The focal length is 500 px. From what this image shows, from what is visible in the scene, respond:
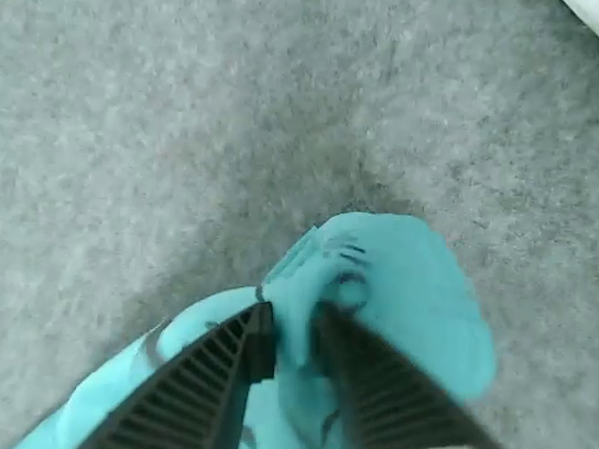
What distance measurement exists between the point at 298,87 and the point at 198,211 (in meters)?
0.09

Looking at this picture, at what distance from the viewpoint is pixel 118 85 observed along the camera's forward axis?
1.041 feet

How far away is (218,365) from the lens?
0.11m

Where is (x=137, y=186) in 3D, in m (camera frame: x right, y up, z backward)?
(-0.099, 0.023, -0.304)

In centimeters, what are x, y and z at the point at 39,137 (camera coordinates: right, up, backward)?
(-16.8, 5.6, -32.4)

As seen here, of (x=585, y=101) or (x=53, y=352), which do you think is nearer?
(x=585, y=101)

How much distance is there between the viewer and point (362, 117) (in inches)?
11.06

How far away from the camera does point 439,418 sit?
86mm

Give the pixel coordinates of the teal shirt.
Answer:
(426, 297)

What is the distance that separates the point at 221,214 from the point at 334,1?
0.462ft

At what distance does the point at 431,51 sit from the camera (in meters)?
0.28

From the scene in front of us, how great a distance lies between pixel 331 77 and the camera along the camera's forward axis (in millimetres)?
288

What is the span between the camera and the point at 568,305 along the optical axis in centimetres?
24.6

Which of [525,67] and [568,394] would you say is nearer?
[568,394]

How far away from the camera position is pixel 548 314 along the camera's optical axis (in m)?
0.25

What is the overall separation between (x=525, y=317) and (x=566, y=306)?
0.79 inches

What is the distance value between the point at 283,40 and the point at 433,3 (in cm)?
8.7

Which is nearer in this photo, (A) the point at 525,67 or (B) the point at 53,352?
(A) the point at 525,67
